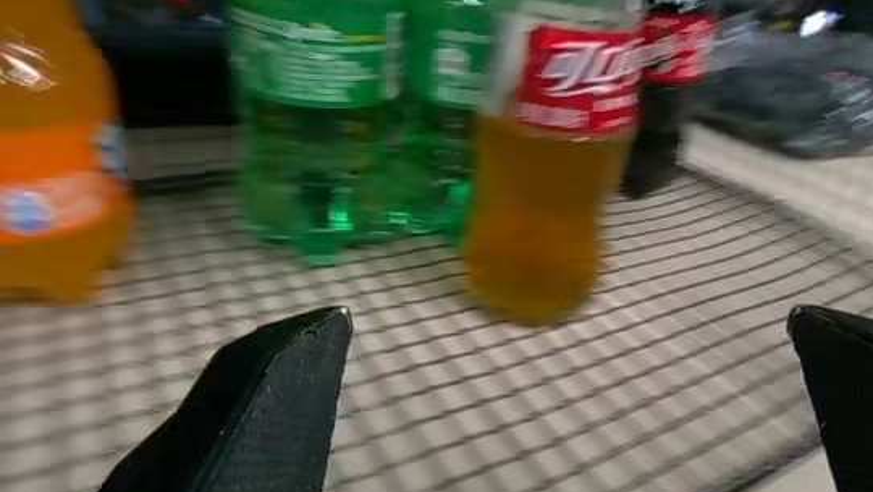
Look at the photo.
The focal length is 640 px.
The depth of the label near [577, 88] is 20.3 centimeters.
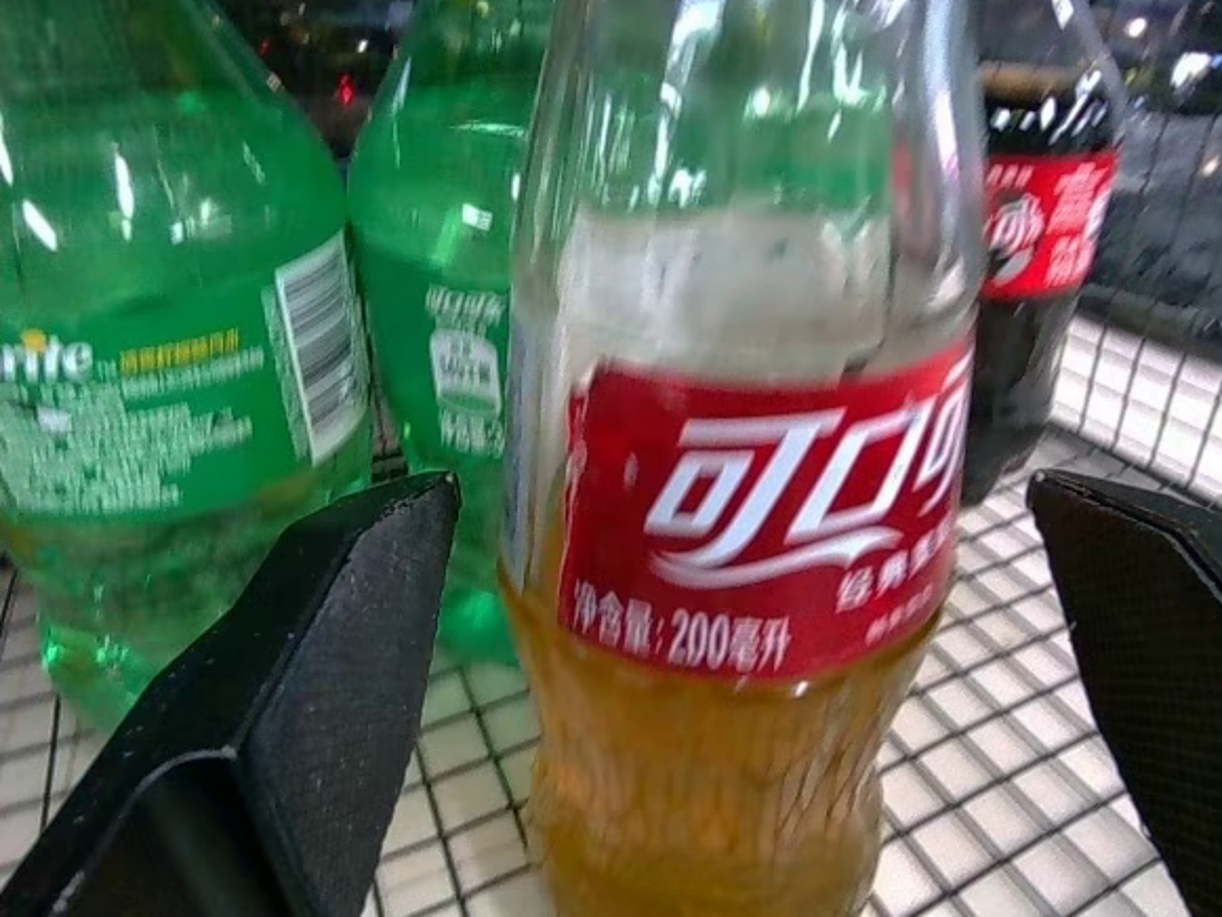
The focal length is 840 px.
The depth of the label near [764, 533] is 8.1 centimeters.
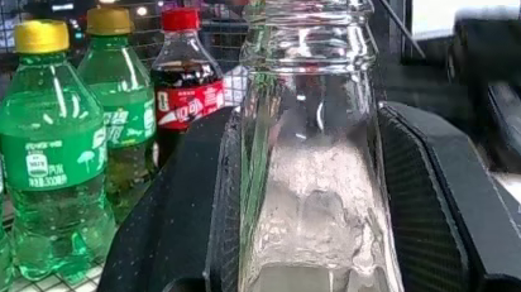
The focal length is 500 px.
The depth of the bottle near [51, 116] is 29.6 centimeters.
